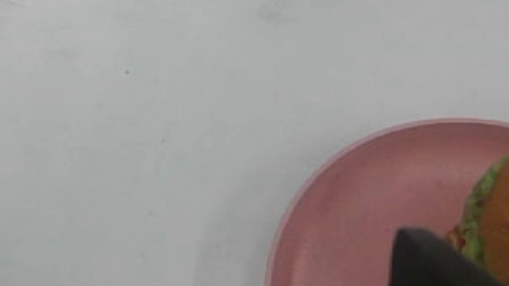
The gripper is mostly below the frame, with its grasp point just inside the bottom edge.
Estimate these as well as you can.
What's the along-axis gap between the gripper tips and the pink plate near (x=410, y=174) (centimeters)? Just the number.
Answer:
24.0
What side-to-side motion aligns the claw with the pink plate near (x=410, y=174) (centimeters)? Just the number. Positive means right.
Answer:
11.8
